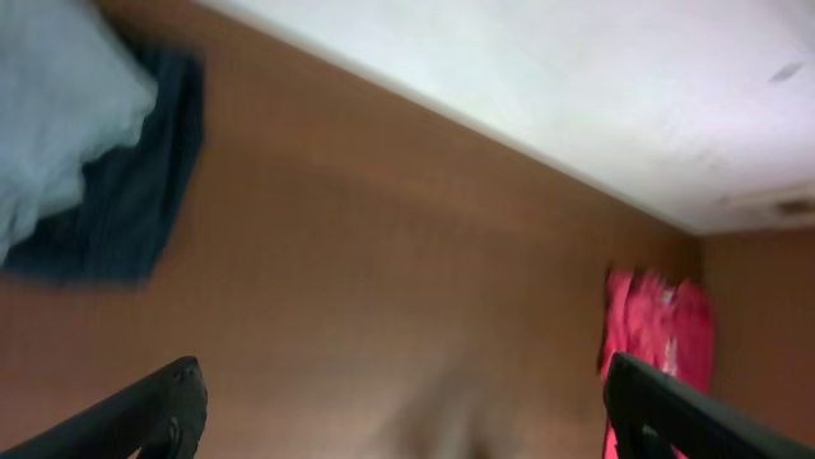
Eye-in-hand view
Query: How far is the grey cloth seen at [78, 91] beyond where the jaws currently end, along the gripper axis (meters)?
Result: 0.261 m.
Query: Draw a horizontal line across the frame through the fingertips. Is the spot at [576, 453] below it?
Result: Yes.
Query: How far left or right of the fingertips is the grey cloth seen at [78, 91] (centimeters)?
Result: 25.7 cm left.
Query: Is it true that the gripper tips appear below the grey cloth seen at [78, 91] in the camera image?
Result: Yes.
